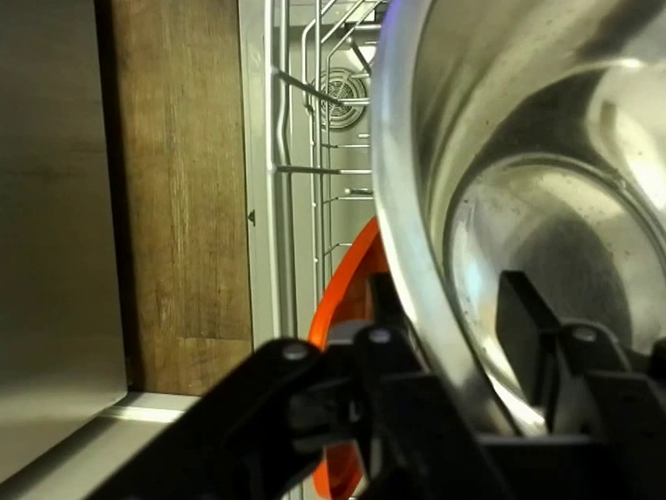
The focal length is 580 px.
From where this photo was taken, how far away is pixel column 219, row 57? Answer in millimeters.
~1010mm.
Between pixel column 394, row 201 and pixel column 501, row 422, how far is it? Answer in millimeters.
~54mm.
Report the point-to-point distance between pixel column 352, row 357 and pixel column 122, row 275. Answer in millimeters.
~1056mm.
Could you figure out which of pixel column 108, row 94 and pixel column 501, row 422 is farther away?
Pixel column 108, row 94.
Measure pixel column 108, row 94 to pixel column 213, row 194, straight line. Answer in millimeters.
~257mm.
